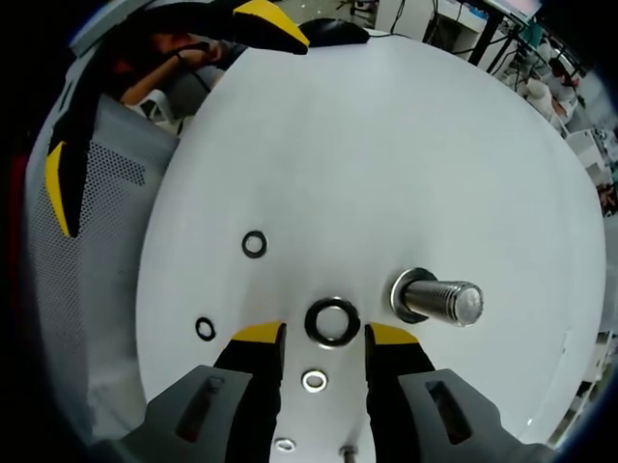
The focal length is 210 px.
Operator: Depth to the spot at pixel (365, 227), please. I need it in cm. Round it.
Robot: 14 cm
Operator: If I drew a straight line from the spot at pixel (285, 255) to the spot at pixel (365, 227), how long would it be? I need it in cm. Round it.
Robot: 6 cm
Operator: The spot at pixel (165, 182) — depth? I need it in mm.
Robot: 153 mm
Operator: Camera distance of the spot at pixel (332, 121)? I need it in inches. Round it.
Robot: 6 in
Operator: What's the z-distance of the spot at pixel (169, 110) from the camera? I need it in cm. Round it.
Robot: 59 cm
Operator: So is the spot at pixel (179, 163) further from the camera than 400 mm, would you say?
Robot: No
